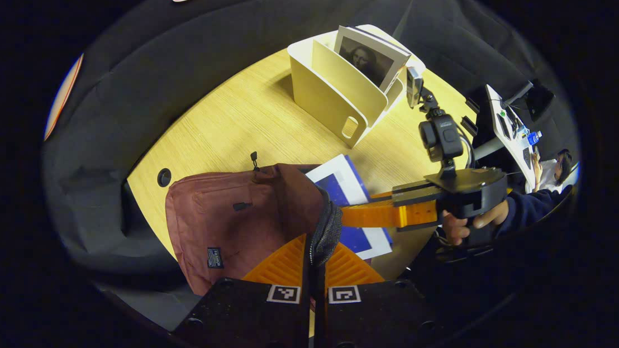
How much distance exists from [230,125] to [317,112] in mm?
237

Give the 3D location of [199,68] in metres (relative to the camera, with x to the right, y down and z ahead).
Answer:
(-0.274, -0.290, 0.303)

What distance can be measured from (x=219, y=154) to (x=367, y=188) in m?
0.382

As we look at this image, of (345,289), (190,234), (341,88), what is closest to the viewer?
(345,289)

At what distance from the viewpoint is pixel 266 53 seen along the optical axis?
1.534 feet

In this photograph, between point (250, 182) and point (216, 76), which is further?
point (216, 76)

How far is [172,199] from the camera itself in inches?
9.97

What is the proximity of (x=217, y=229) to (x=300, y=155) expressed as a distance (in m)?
0.263

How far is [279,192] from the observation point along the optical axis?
30.7cm

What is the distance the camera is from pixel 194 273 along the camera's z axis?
216 mm

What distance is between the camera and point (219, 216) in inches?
11.04

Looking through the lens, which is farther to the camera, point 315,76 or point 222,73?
point 222,73

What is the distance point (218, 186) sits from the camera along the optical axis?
28.9 centimetres

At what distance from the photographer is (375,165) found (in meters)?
0.432

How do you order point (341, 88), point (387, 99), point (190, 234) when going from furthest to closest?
point (341, 88), point (387, 99), point (190, 234)

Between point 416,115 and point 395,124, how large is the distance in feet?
0.354

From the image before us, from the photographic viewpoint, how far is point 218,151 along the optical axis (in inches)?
16.32

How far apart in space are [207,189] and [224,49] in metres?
0.382

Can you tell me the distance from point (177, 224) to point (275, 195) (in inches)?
7.93

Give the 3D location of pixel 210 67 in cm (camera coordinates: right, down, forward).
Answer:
(-26.0, -31.0, 33.3)

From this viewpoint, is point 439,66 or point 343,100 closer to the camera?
point 343,100

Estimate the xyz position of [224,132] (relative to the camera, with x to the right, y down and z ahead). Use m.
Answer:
(-0.227, -0.124, 0.428)

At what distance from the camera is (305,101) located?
0.416 metres
